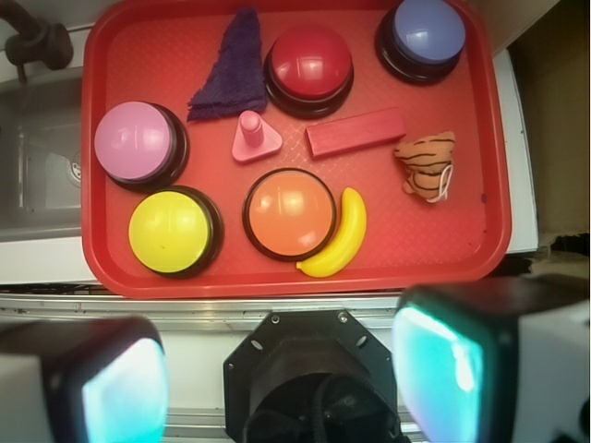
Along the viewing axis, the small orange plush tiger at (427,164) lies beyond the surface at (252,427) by 0.062 m.
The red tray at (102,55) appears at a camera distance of 0.297 m.
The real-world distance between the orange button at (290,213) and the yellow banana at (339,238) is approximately 0.051 m.
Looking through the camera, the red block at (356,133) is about 0.283 m away.
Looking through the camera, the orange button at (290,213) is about 0.261 m away.
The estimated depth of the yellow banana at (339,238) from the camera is 0.274 m.
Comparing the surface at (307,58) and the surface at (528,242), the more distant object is the surface at (528,242).
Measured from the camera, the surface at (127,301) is 0.290 m away.
